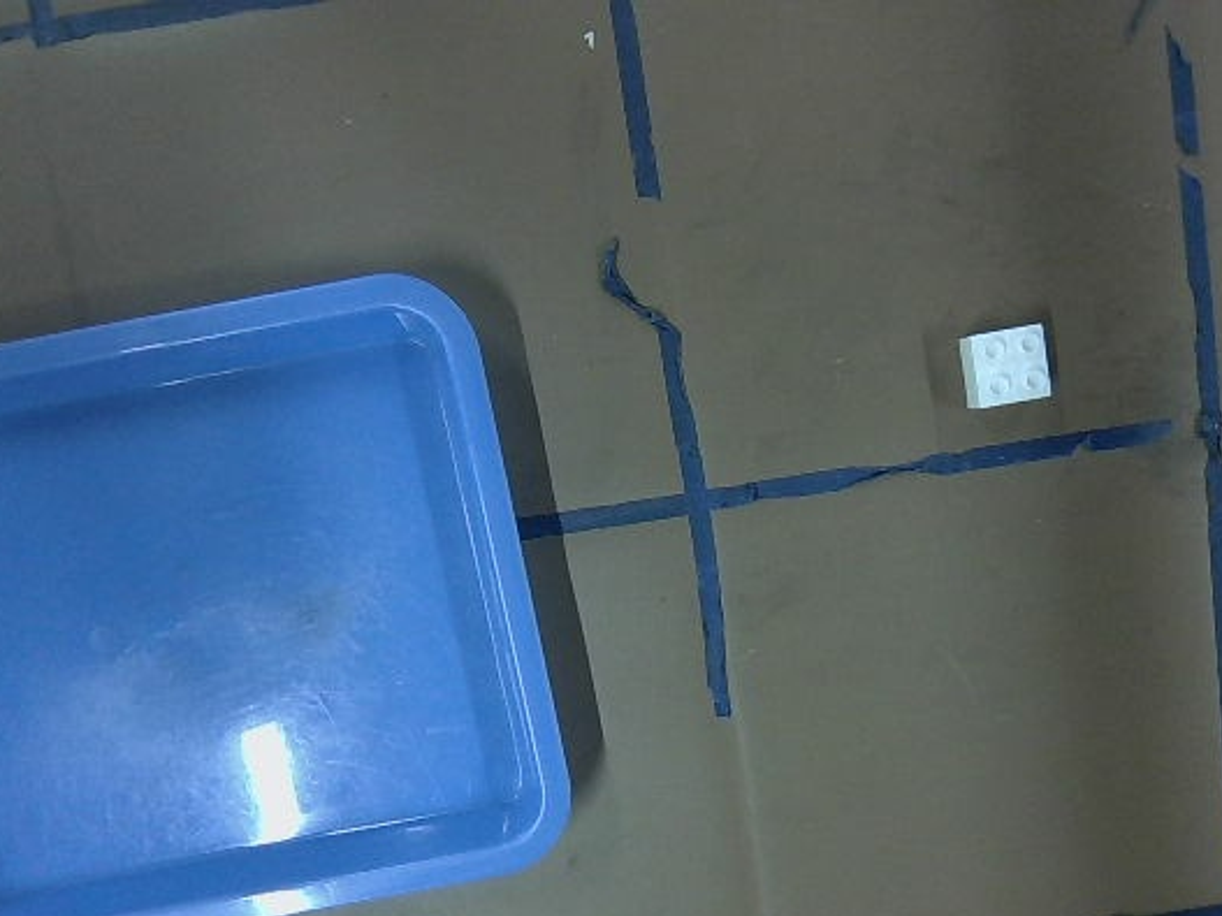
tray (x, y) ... column 546, row 768
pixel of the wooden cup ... Not visible.
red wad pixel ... Red wad not found.
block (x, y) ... column 1007, row 362
